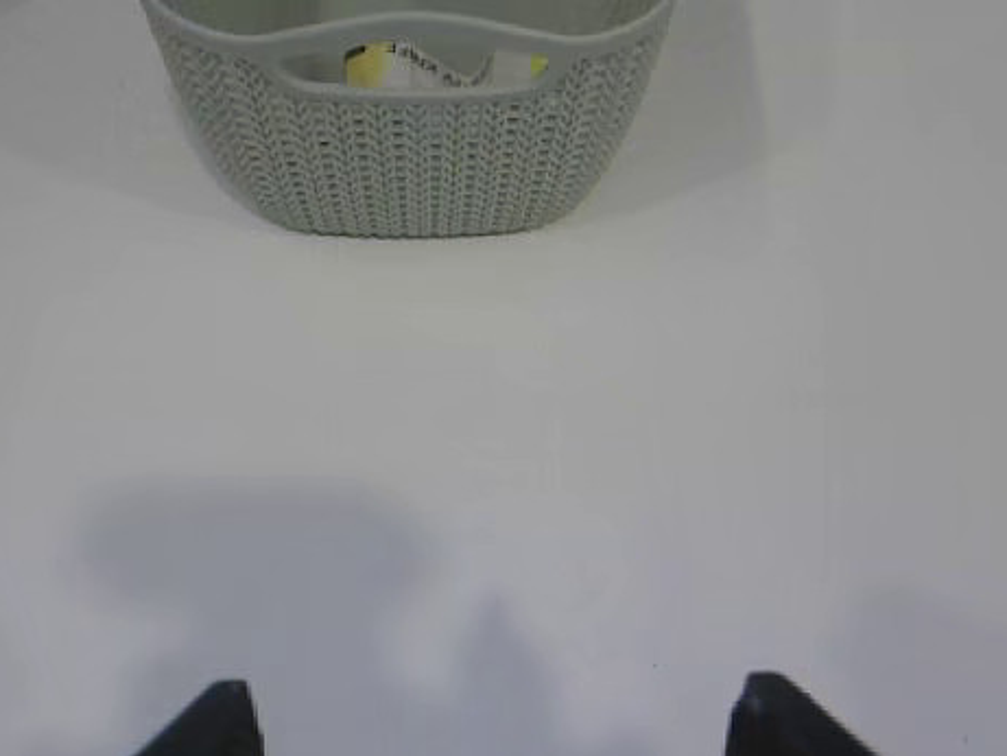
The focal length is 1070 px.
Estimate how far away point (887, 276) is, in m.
0.362
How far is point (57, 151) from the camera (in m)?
0.370
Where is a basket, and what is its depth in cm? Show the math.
Pixel: (328, 158)
Edge pixels: (193, 119), (632, 119)
Size in pixels = 632 - 193 = 439 px
Physical size ~ 13.0 cm
Depth = focal length * physical size / size in pixels = 1070 * 13.0 / 439 = 31.7 cm
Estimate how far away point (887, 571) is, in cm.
31.4
